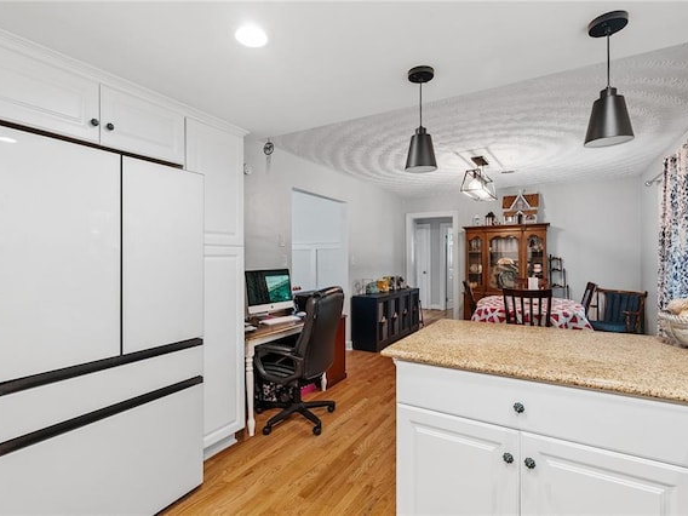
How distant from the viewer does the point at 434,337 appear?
183 centimetres

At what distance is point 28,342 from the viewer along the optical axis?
4.56 feet

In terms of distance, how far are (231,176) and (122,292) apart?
115 cm

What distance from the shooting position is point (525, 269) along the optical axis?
561cm

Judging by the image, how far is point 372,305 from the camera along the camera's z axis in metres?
5.03

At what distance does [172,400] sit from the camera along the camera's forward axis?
1.90 meters

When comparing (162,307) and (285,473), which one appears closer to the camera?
(162,307)

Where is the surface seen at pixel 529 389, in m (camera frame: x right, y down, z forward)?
(0.66, 0.47, 1.35)

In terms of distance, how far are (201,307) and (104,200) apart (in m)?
0.76

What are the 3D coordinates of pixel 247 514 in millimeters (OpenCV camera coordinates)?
(-489, 1297, 1875)

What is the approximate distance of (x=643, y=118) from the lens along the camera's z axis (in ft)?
9.86

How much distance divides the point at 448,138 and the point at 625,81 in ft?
4.45

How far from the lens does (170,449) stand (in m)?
1.88

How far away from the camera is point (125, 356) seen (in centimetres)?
171

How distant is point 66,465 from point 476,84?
262 centimetres

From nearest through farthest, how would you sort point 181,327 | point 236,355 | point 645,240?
1. point 181,327
2. point 236,355
3. point 645,240

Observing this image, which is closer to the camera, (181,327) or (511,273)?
(181,327)

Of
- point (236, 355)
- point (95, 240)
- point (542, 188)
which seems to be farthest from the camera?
point (542, 188)

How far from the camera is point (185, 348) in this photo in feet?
6.54

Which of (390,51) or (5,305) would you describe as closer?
(5,305)

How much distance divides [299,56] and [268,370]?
2191mm

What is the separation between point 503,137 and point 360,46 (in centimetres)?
229

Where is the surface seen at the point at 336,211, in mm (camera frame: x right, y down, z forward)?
(-114, -647, 5159)
